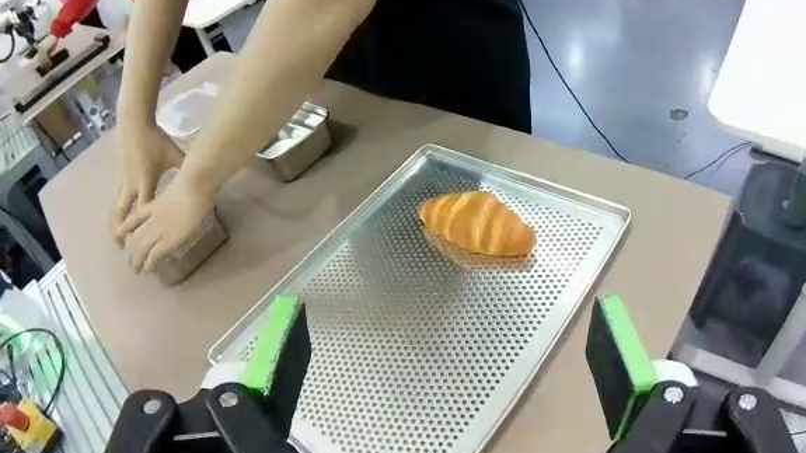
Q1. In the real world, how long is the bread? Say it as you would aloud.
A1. five inches

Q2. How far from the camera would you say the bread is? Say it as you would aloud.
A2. twenty-one inches

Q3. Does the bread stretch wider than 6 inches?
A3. no

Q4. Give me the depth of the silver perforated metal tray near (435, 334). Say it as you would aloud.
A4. nineteen inches

